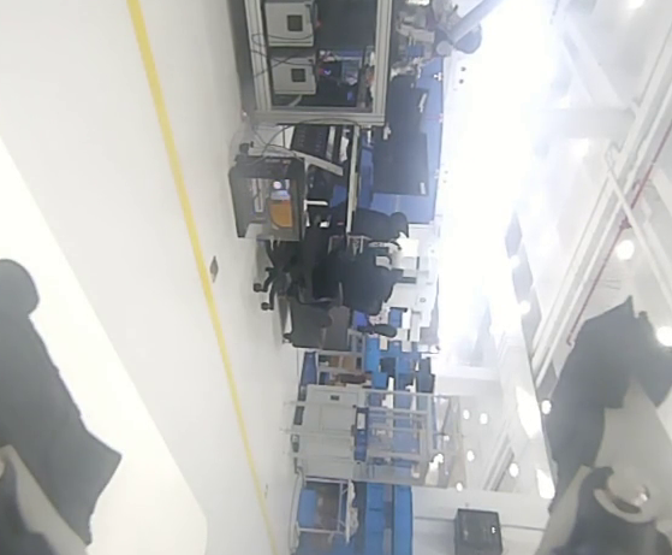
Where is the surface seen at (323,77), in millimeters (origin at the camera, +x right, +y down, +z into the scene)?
(-88, -1272, 3508)

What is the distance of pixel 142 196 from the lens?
2114mm

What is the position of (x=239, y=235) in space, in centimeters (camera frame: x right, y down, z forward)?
(-63.5, -26.3, 346.5)

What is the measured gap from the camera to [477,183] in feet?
21.17

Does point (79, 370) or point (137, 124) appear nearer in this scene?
point (79, 370)

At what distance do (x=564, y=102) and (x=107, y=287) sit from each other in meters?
6.08

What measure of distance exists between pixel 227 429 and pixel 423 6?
317.1 centimetres

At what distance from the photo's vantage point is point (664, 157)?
6.02 m

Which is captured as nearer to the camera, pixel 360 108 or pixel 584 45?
pixel 360 108

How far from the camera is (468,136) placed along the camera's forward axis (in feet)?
20.36

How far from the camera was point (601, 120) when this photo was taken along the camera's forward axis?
620.9cm

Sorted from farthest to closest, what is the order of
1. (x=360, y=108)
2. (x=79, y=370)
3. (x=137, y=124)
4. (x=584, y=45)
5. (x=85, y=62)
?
1. (x=584, y=45)
2. (x=360, y=108)
3. (x=137, y=124)
4. (x=85, y=62)
5. (x=79, y=370)

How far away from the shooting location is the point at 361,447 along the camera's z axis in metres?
5.96

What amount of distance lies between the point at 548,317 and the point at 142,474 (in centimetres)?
729.1

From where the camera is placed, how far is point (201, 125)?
271.0cm

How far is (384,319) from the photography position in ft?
18.29

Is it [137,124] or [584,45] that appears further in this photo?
[584,45]

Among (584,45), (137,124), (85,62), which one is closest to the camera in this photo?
(85,62)

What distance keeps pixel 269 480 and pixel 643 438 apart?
5.14 metres

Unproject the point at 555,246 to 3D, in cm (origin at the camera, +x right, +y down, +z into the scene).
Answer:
(284.8, -38.2, 712.0)

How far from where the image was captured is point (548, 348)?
7.28m

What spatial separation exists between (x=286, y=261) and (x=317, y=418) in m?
2.39

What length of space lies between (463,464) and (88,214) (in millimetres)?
6104
